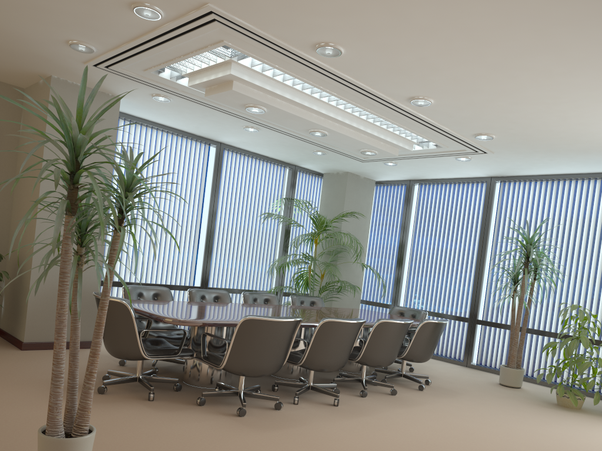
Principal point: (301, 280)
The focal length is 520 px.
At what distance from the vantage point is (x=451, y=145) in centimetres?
657

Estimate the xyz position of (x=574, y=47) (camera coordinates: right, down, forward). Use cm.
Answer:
(190, -162, 361)

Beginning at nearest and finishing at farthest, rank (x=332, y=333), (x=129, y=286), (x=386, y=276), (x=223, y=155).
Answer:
(x=332, y=333), (x=129, y=286), (x=223, y=155), (x=386, y=276)

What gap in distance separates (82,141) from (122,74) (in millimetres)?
3586

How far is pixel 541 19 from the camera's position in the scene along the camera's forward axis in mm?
3288

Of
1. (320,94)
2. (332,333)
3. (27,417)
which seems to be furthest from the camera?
(320,94)

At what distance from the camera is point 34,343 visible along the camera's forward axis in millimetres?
5806

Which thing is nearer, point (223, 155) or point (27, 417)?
point (27, 417)

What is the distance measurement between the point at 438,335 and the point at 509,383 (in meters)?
1.59

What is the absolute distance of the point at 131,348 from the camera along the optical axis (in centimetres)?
437

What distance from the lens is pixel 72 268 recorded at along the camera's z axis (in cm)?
227

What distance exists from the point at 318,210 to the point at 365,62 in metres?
5.56

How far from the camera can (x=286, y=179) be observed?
30.3 ft

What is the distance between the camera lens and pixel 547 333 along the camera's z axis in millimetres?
7446

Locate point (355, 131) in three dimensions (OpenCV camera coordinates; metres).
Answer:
(0.64, -1.75, 6.07)

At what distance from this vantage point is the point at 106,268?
2398 millimetres

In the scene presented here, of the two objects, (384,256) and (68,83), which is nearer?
(68,83)

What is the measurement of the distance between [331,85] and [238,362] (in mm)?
2737

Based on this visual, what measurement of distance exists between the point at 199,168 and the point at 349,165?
2473 mm

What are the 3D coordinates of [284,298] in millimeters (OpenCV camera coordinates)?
(-297, 321, 9537)

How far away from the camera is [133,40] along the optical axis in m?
4.40

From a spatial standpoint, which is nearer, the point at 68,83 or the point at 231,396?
the point at 231,396

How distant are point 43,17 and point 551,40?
386 centimetres
